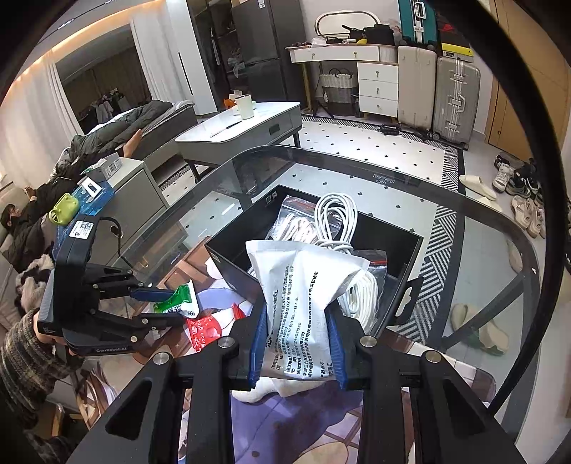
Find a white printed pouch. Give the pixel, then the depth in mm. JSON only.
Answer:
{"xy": [303, 286], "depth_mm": 108}

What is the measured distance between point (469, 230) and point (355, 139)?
1005 millimetres

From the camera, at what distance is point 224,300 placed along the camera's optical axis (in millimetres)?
241

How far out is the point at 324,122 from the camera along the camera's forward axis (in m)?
1.669

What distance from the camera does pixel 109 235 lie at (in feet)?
1.663

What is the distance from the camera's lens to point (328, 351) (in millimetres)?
97

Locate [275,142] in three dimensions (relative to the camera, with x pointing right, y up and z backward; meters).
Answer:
(-0.108, 0.537, -1.030)

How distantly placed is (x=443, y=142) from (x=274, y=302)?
185.8 centimetres

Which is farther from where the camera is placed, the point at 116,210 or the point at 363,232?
the point at 116,210

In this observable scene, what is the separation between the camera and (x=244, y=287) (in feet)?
0.659

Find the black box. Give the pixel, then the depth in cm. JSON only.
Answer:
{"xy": [399, 239], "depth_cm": 19.5}

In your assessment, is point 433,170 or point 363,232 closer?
point 363,232

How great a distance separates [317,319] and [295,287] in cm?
2.0

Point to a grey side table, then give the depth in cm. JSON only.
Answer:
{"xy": [246, 129], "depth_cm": 86.9}

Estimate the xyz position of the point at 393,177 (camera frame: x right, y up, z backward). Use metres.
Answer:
(0.177, 0.127, -0.358)

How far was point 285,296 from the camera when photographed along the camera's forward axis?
0.109 metres

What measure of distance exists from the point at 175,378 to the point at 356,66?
6.945 feet

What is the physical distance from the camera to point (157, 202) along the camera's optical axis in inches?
25.16

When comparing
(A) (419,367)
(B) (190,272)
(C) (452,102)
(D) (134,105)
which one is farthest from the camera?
(D) (134,105)

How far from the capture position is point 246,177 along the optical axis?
1.725 ft
